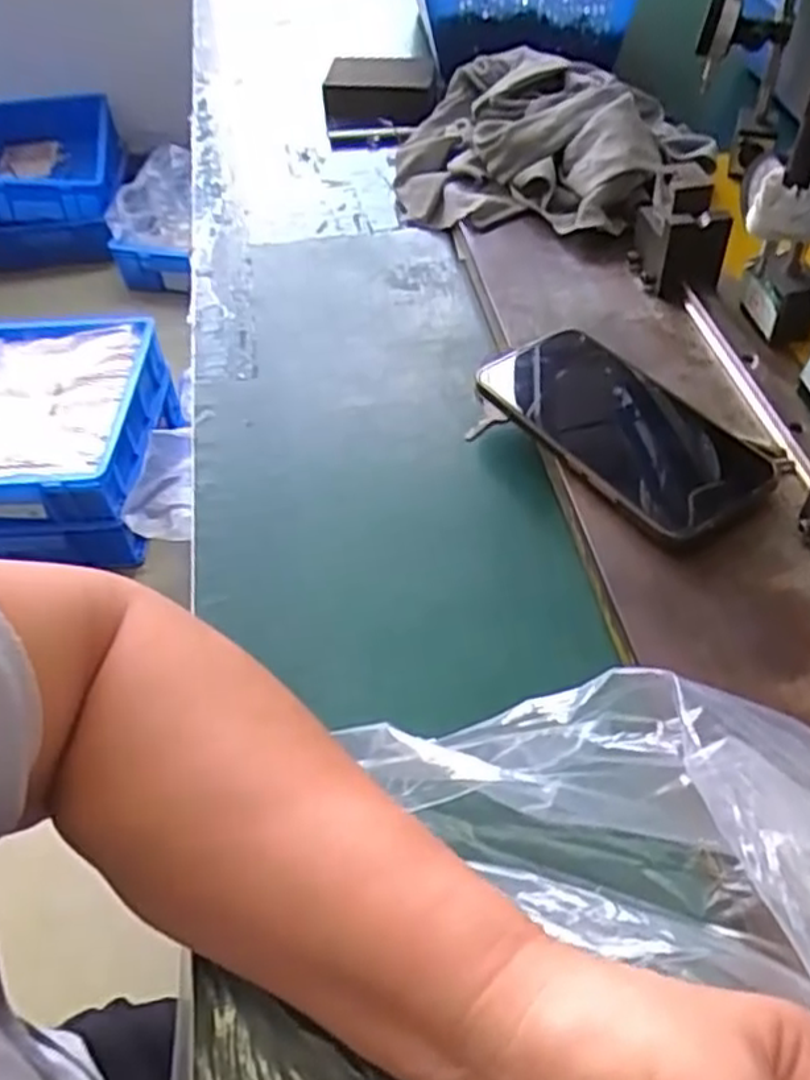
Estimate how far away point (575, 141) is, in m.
0.606
